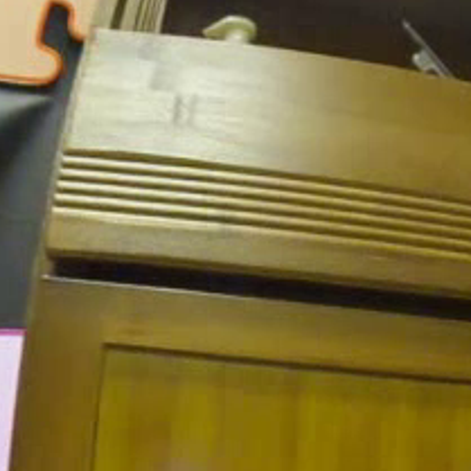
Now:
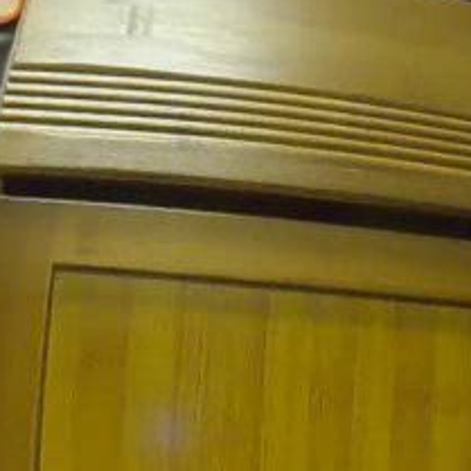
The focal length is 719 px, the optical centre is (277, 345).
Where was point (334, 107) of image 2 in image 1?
[365, 197]
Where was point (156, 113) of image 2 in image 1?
[200, 202]
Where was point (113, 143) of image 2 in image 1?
[161, 230]
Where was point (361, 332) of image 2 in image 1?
[386, 408]
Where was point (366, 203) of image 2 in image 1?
[392, 289]
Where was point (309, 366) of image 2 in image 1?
[338, 439]
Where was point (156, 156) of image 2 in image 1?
[200, 244]
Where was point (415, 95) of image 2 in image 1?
[440, 184]
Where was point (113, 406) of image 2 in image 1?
out of view
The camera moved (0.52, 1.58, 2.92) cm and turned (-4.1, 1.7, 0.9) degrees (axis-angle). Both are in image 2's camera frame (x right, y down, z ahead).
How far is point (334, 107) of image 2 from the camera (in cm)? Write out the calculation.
Same point in image 1: (365, 197)
Lens distortion: too large to triangulate
Estimated depth ≈ 32.5 cm
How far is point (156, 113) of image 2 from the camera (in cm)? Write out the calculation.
Same point in image 1: (200, 202)
Lens distortion: too large to triangulate
Estimated depth ≈ 30.6 cm
